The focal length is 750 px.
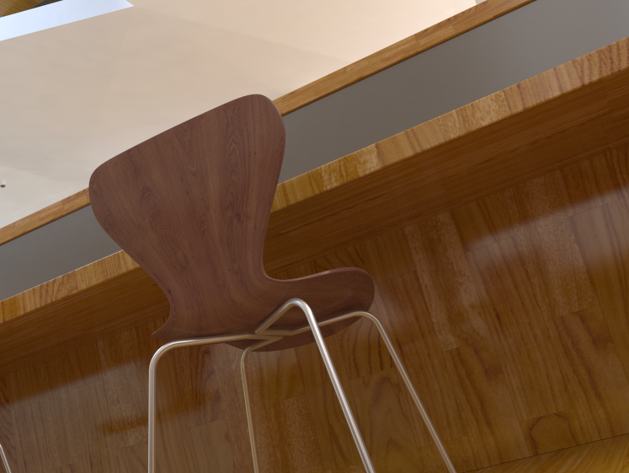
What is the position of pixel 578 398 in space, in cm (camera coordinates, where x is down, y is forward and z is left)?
(33, 154, -54)

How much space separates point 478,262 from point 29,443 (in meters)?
1.38

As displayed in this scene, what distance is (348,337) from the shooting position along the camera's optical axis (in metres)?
1.77

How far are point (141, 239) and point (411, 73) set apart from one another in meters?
0.89

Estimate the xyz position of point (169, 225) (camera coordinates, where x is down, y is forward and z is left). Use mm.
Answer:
(-18, 1230, 238)

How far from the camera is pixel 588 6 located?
5.52 ft

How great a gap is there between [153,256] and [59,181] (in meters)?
10.6

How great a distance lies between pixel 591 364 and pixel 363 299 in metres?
0.52

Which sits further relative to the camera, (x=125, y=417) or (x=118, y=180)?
(x=125, y=417)

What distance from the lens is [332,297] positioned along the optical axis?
1252 millimetres

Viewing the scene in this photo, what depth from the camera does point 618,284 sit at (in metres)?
1.54

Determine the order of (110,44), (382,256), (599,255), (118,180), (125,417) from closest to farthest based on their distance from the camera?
1. (118,180)
2. (599,255)
3. (382,256)
4. (125,417)
5. (110,44)

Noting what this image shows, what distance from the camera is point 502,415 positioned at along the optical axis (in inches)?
63.0

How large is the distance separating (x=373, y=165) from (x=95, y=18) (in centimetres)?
516

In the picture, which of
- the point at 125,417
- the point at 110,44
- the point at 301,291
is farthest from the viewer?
the point at 110,44

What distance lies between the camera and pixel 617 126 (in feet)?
4.69

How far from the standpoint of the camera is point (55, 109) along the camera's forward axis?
7979 millimetres

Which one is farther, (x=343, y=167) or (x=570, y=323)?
(x=570, y=323)

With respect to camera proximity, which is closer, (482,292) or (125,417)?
(482,292)

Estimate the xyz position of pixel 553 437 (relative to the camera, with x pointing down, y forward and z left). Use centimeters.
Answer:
(42, 155, -50)

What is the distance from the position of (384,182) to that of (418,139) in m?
0.13

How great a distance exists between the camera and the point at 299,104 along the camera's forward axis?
6.43 ft

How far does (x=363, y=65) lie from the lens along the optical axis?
1894 mm
